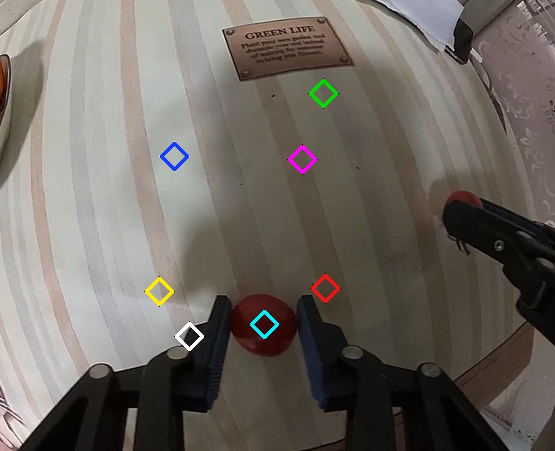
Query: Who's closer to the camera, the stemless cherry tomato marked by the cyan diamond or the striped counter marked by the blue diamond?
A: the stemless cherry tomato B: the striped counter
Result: A
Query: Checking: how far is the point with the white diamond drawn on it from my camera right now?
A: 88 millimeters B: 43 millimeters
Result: A
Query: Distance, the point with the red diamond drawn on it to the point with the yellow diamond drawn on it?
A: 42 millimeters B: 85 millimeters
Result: B
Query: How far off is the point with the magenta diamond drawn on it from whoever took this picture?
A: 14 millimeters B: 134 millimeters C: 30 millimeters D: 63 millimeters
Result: B
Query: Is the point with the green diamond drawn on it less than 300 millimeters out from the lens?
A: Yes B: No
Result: A
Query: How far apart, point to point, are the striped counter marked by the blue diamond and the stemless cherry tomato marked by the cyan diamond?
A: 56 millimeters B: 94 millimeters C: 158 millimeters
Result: B
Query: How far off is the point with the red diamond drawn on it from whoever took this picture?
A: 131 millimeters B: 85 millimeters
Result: A
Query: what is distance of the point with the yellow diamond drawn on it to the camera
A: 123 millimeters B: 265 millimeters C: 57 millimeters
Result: A
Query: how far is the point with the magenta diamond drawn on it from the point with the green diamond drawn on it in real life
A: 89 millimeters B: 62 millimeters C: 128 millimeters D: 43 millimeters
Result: D
